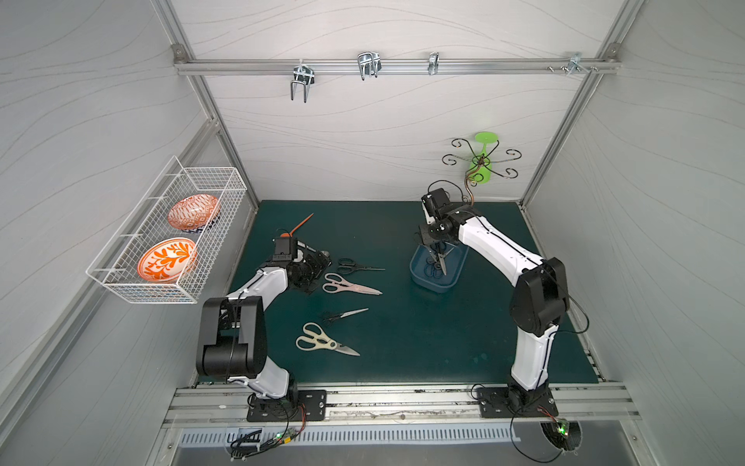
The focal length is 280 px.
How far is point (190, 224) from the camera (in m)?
0.72
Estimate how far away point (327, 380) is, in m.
0.81
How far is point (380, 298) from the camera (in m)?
0.96
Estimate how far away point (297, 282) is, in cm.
79.9
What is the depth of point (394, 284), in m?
0.98
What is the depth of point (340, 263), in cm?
103.9
